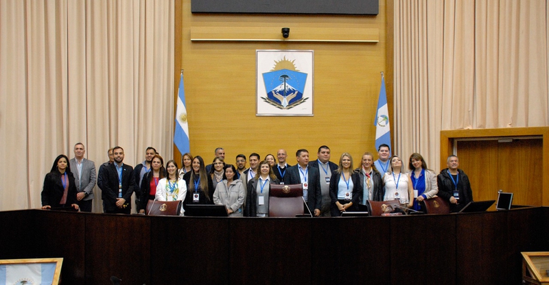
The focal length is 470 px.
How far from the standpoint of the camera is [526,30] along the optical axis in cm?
705

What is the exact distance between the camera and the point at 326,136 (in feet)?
25.8

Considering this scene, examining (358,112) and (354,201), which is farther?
(358,112)

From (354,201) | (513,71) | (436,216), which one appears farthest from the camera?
(513,71)

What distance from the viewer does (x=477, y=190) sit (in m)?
7.36

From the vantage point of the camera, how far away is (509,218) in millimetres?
4957

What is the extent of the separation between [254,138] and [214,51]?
1.60 meters

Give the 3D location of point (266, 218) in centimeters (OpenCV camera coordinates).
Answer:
(-7, 71, 440)

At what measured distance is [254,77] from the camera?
7832 millimetres

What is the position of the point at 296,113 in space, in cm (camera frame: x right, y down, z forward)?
(37, -48, 784)

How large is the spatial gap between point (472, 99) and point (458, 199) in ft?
7.43

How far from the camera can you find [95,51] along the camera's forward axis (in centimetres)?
738

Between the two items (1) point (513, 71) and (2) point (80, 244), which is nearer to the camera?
(2) point (80, 244)

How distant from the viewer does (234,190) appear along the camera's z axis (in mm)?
5531

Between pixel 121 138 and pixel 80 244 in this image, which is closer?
pixel 80 244

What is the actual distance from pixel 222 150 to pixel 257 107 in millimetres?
1376

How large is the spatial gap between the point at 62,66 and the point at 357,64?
15.4 feet

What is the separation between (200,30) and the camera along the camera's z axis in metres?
7.75

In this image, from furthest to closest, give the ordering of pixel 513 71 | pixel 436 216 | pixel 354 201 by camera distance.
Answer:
pixel 513 71 > pixel 354 201 > pixel 436 216

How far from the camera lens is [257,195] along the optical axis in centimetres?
558

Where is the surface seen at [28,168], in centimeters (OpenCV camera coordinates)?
(-370, 40, 713)

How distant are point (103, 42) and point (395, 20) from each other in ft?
15.6

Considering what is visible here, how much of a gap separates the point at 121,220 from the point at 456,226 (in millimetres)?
3230
